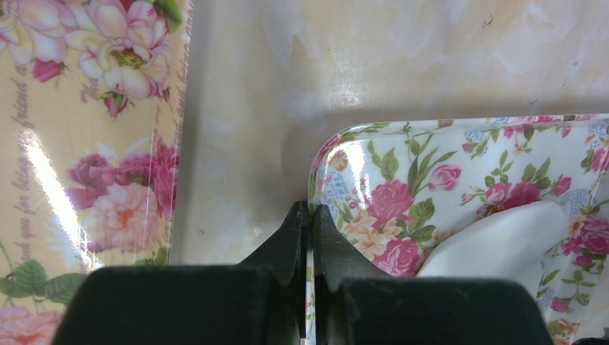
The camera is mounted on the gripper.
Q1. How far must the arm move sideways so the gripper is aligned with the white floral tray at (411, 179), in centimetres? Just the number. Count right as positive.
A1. +5

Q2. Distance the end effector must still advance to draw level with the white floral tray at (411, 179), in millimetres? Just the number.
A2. 20

